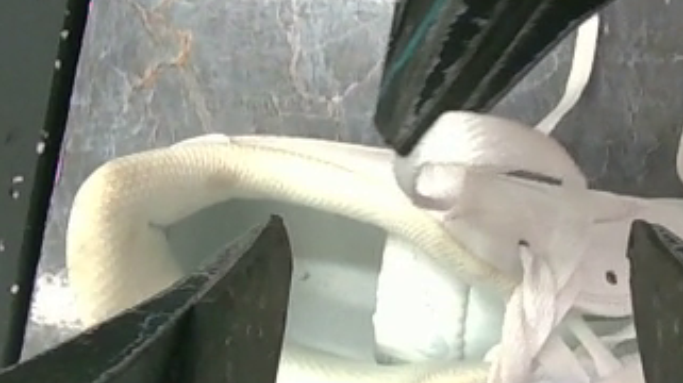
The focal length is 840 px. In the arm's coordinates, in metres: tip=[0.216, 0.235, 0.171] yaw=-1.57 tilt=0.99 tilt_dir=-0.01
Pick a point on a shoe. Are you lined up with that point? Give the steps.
Shoe: at (460, 309)
Going straight down, the gripper lands at: (458, 254)
Error right in the picture ≈ 0.000 m
Error up in the picture ≈ -0.015 m
Picture right, in the arm's axes = (cos(yaw), sin(yaw)) = (cos(-1.57), sin(-1.57)) = (0.001, -1.000)
Picture up, in the arm's axes = (-sin(yaw), cos(yaw)) = (1.000, 0.001)
Move = error right × picture right + error up × picture up = 0.000 × (0.001, -1.000) + (-0.015) × (1.000, 0.001) = (-0.015, 0.000) m
Goal = tip + move = (0.216, 0.235) + (-0.015, 0.000) = (0.201, 0.235) m
Length of the move = √((-0.015)² + 0.000²) = 0.015 m
Lined up (within 0.02 m)? 0.015 < 0.02, so yes
